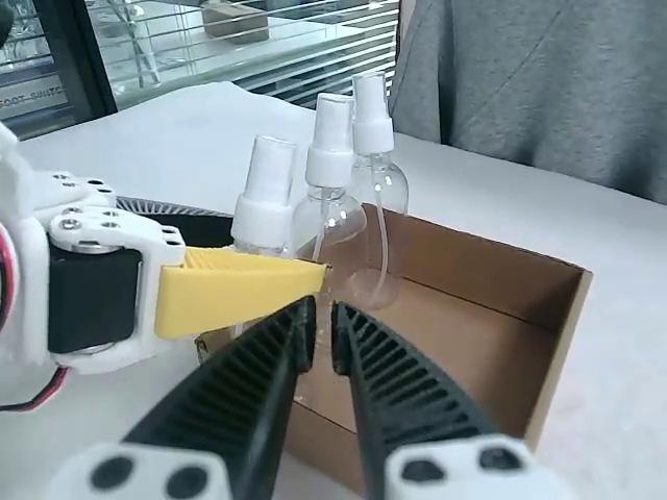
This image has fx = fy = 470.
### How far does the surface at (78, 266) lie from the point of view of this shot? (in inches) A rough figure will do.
Approximately 5 inches.

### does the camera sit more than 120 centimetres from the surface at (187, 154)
Nope.

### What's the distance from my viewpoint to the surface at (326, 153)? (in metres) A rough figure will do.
Close to 0.23 metres.

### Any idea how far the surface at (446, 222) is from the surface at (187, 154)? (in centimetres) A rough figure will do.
Approximately 30 centimetres.

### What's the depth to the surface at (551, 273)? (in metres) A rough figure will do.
Depth: 0.31 metres.

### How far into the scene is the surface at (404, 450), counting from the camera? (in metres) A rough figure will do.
Estimated at 0.08 metres.

